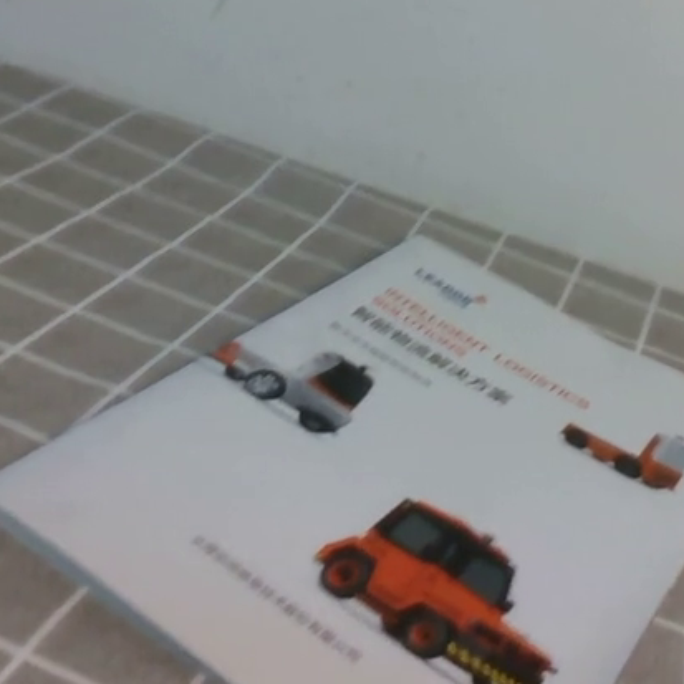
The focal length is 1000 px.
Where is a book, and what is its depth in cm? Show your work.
Pixel: (416, 481)
Opposite edges: (161, 381), (650, 616)
Size in pixels = √((650 - 161)² + (616 - 381)²) = 543 px
Physical size ≈ 21.4 cm
Distance from the camera = focal length · physical size / size in pixels = 1000 · 21.4 / 543 = 39.4 cm
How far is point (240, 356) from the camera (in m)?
0.442
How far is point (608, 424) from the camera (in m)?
0.473
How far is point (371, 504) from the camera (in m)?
0.385
